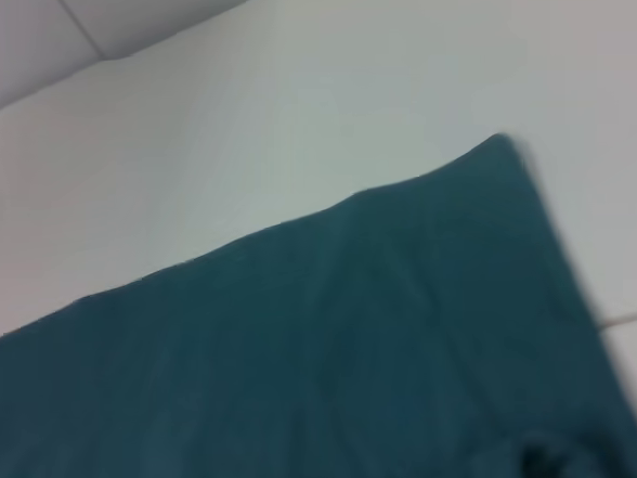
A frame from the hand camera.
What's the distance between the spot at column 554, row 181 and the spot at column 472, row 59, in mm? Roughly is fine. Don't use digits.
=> One hundred sixty-three millimetres.
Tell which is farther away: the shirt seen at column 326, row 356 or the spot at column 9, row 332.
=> The spot at column 9, row 332.
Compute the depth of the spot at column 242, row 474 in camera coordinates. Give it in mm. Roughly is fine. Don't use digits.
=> Three hundred fifty-one millimetres.
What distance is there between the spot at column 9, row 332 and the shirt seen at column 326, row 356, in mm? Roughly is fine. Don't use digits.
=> Three hundred eight millimetres.
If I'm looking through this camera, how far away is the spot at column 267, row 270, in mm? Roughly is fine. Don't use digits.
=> Four hundred fifty-one millimetres.
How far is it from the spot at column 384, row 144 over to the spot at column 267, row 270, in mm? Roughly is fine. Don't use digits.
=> One hundred thirty millimetres.
